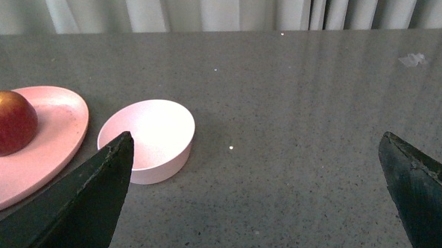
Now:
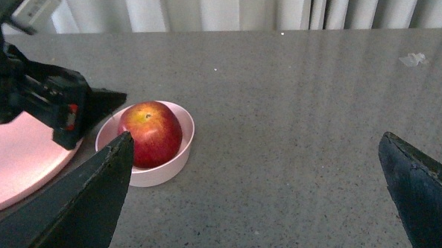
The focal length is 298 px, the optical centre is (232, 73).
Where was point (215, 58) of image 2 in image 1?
[215, 58]
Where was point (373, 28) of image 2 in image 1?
[373, 29]
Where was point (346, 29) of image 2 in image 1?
[345, 29]
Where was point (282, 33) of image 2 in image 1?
[281, 34]
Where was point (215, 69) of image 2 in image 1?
[215, 69]
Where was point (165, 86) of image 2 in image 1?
[166, 86]
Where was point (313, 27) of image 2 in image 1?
[313, 28]
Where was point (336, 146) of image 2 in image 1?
[336, 146]
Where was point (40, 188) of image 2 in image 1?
[41, 188]
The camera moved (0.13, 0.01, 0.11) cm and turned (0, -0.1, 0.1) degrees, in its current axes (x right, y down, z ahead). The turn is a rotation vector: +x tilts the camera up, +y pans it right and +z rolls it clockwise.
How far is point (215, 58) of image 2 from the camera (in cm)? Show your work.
In image 1: (215, 58)
Lens distortion: small
With the camera's turn undone = (215, 58) rotated by (0, 0.1, -0.1) degrees = (215, 58)
Parallax in x = 215 - 215 = 0 px, too small to triangulate
Depth: about 62.3 cm
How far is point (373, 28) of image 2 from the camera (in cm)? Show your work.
In image 1: (373, 29)
Lens distortion: small
With the camera's turn undone = (373, 29) rotated by (0, 0.1, -0.1) degrees = (374, 29)
Parallax in x = 374 - 373 = 1 px, too small to triangulate
Depth: about 75.2 cm
